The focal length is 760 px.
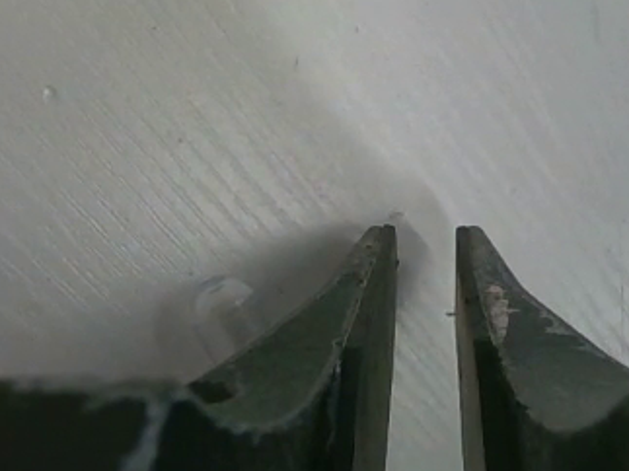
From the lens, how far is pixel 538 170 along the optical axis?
16.8 centimetres

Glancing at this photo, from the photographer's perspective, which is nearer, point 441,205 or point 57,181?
point 57,181

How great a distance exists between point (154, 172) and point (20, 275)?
0.026 m

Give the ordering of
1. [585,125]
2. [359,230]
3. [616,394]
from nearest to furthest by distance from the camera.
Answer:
[616,394], [359,230], [585,125]

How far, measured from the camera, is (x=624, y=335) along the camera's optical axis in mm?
181

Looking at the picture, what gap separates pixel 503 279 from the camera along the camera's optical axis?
112mm

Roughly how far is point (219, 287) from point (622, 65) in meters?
0.112

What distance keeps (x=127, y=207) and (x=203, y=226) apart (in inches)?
0.52

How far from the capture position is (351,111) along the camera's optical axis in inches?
5.89

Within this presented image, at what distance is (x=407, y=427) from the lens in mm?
158

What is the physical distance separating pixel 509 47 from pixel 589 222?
0.046 metres

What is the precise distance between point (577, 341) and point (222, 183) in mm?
74

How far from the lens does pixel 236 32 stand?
140mm

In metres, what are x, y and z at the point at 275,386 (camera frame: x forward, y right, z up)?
(0.080, -0.004, -0.015)

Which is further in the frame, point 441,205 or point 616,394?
point 441,205

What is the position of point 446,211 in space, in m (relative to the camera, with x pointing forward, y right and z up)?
(0.159, 0.028, 0.005)

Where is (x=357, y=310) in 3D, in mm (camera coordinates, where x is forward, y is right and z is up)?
(102, 6, -10)

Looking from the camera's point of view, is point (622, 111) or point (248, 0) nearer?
point (248, 0)

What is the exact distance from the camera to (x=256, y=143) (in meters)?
0.142

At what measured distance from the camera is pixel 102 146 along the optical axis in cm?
13.2

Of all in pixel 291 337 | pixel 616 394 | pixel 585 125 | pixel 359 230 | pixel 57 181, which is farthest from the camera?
pixel 585 125

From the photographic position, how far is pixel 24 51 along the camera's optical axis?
0.127 meters

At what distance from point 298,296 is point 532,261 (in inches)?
2.22
